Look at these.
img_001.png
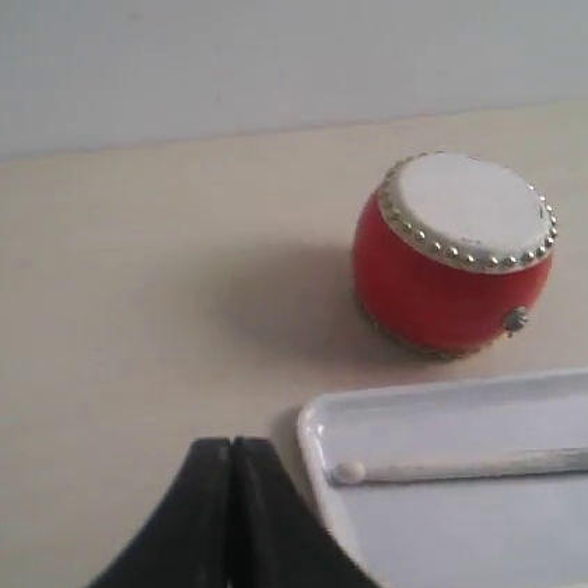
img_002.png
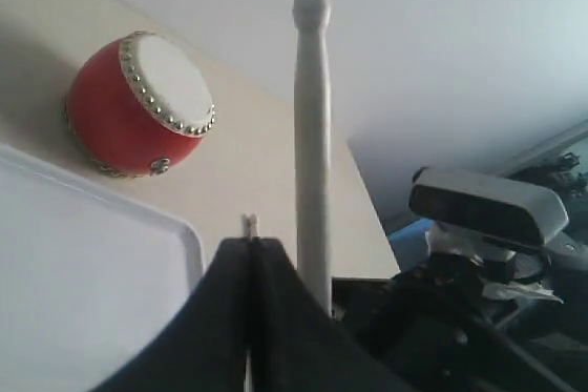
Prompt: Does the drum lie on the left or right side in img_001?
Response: Right

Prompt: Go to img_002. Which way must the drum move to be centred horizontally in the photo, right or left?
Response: Right

